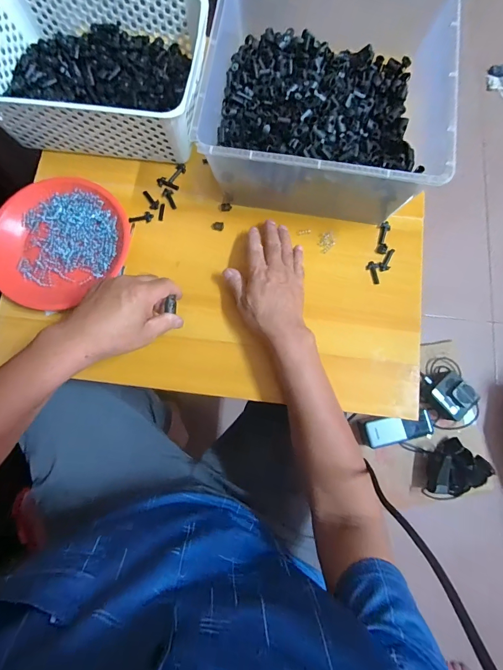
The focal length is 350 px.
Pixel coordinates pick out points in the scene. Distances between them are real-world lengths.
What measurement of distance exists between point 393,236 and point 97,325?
16.47 inches

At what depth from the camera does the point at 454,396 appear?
68.7 centimetres

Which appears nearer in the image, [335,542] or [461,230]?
[335,542]

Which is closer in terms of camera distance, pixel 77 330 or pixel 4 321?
pixel 77 330

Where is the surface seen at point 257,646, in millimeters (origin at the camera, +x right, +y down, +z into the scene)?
(5, 231, 266)

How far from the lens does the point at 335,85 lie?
477 millimetres

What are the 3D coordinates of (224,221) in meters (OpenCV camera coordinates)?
(-0.040, -0.171, 0.517)

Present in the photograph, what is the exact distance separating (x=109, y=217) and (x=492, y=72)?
1.359 metres

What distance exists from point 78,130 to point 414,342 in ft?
1.794

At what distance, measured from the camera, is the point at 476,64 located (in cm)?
111.3

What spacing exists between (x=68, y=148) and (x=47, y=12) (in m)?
0.194

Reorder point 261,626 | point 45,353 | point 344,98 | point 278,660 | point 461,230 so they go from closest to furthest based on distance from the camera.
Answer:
point 278,660
point 261,626
point 45,353
point 344,98
point 461,230

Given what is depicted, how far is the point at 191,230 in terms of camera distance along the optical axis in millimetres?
516

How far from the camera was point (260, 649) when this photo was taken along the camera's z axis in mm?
263

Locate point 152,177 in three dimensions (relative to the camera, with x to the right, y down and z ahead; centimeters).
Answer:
(-15.1, -24.3, 52.9)

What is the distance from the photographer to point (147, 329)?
39.8 cm

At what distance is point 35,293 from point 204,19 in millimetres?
432

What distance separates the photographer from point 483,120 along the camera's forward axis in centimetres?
111.3

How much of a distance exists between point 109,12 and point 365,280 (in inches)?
21.08

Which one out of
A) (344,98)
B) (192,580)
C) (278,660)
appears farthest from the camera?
(344,98)

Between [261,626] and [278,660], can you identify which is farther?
[261,626]

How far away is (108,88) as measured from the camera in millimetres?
503

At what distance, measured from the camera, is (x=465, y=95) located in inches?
43.58
